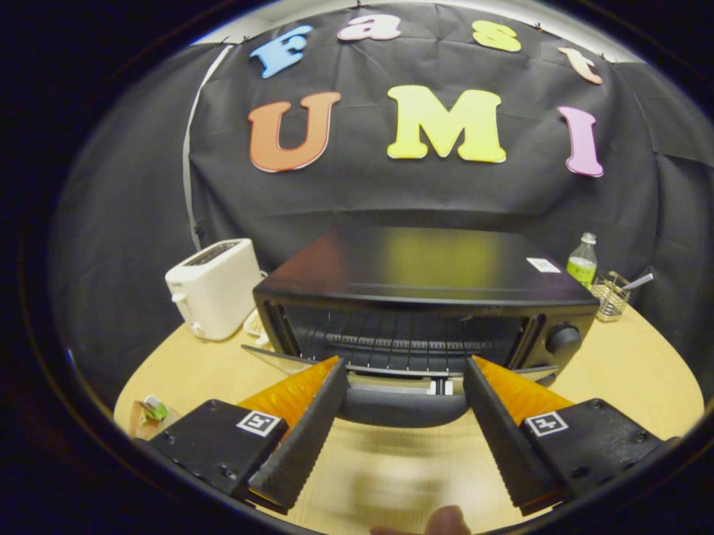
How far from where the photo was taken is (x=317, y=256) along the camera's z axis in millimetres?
283

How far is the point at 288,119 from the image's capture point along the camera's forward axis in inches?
23.07

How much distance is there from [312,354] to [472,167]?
0.64m

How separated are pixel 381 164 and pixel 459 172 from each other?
0.710 ft

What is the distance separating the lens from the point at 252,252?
1.666 feet

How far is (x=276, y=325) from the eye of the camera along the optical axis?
23.4 cm

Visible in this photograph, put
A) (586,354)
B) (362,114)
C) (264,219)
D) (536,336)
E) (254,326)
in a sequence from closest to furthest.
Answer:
(536,336) < (586,354) < (254,326) < (362,114) < (264,219)

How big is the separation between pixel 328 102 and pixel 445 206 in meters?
0.53

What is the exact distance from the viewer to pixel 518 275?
7.65 inches

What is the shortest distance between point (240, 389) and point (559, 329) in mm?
442

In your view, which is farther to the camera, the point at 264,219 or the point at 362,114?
the point at 264,219

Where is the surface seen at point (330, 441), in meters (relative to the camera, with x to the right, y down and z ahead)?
(-0.050, 0.241, 0.216)

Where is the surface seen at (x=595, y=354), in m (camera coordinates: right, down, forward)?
(0.401, 0.180, 0.227)

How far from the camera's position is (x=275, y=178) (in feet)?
2.15

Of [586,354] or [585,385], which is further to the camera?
[586,354]

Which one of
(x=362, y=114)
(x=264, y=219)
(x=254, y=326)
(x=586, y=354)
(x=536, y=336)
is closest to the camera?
(x=536, y=336)

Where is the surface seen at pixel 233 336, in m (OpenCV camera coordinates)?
(-0.276, 0.165, 0.447)

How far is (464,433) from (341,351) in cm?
20.9

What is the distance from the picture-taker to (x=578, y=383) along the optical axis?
0.19 m

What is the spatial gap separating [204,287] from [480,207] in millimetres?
698

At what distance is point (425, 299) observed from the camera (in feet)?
0.57

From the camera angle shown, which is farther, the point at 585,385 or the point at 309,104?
the point at 309,104

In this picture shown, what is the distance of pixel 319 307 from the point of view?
197mm
